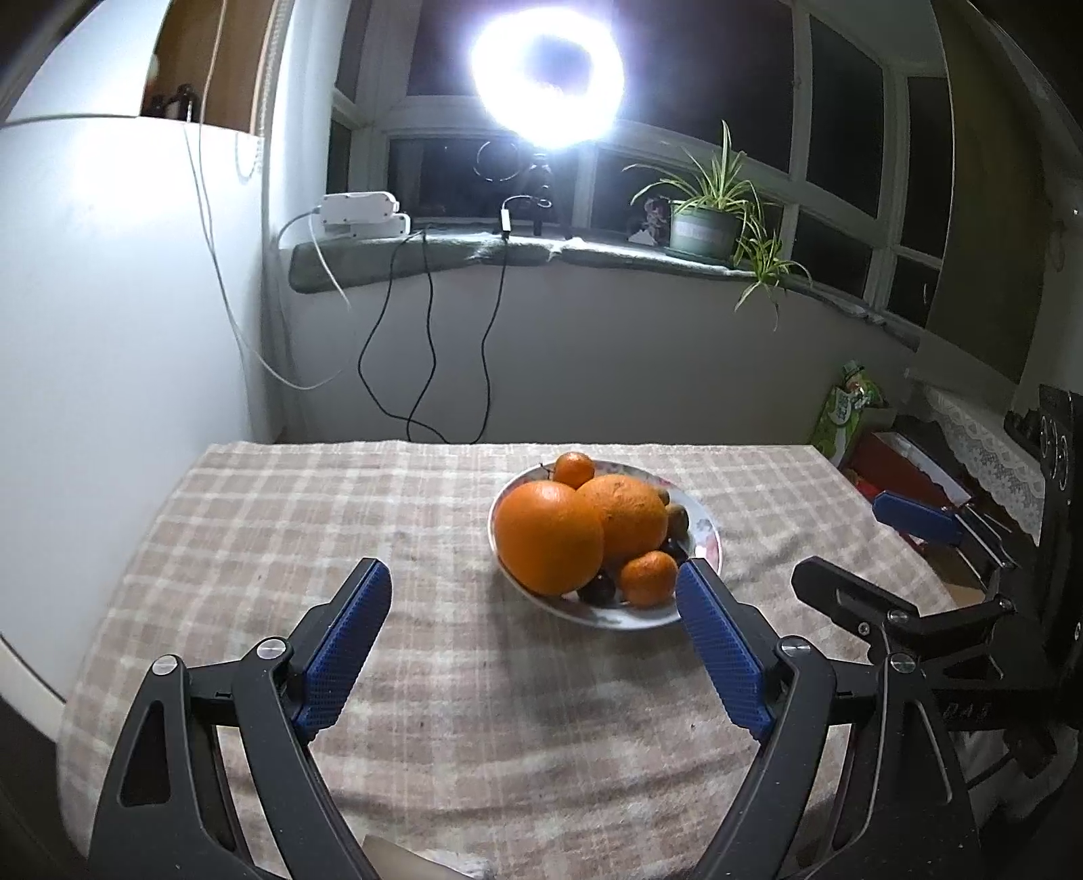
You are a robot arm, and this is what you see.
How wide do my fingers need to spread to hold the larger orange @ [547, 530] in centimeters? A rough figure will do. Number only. 7
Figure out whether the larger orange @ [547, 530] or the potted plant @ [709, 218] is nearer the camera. larger orange
